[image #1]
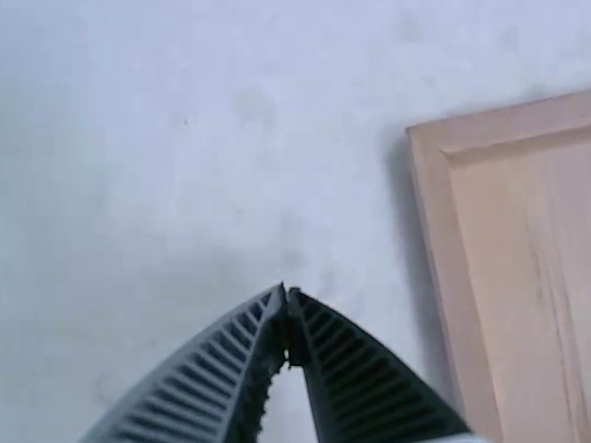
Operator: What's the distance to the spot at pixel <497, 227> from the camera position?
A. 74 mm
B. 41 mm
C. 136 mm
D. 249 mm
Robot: C
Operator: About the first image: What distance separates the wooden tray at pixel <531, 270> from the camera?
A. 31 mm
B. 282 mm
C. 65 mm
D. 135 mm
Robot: D
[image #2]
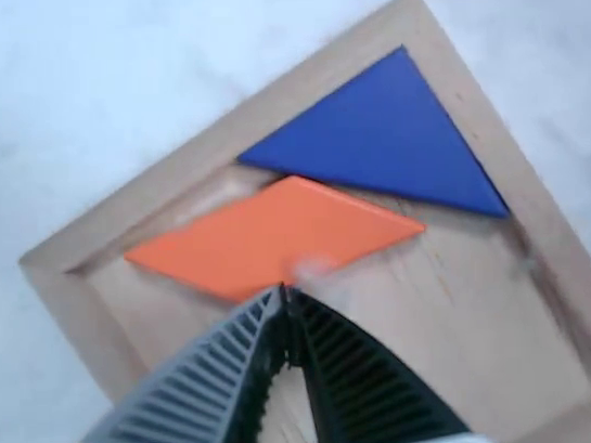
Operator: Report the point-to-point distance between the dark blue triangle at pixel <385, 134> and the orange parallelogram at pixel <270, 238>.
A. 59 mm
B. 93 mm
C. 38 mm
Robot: C
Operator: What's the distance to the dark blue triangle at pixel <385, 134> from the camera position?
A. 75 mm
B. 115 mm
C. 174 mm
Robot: B
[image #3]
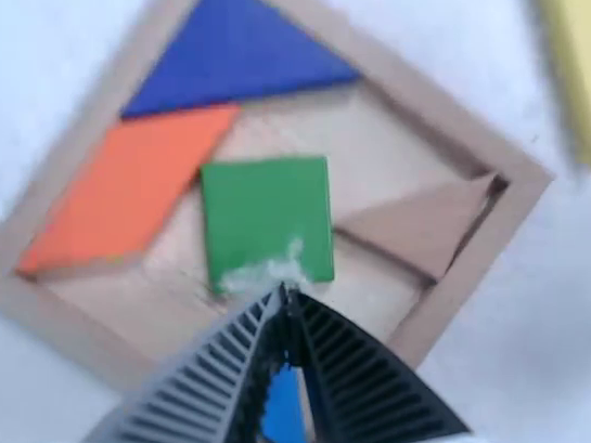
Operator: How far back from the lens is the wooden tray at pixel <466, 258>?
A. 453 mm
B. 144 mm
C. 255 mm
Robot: B
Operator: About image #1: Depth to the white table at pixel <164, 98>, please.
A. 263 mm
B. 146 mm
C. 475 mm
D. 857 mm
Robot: B
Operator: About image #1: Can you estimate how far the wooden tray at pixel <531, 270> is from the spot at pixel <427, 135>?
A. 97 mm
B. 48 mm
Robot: B
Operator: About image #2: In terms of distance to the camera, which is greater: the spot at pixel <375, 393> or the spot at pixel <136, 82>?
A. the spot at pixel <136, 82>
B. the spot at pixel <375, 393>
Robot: A
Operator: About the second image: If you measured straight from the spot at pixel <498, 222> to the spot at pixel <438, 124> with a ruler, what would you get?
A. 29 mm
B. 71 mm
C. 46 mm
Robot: A
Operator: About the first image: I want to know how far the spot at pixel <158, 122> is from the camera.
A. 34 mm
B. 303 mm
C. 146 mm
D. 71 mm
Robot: C
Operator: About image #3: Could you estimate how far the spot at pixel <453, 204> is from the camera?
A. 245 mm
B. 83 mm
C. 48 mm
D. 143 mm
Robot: D
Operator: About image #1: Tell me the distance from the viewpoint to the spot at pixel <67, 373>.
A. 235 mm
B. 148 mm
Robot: B
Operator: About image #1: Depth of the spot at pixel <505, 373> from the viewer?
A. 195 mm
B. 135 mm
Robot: B
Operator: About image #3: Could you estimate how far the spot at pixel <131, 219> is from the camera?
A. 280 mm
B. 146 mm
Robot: B
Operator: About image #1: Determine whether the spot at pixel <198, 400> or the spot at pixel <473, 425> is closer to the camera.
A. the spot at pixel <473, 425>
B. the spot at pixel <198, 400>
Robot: B
